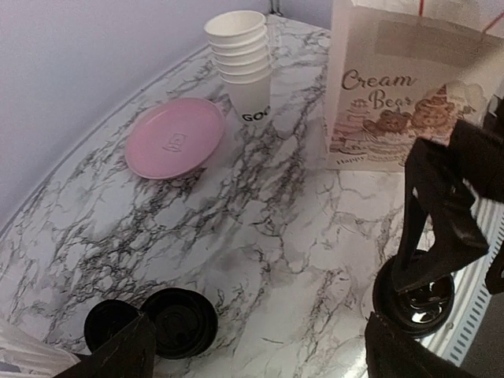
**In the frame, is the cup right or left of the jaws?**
left

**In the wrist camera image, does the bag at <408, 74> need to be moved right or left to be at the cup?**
left

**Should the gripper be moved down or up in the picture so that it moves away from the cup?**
down

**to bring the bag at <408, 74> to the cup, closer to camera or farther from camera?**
farther

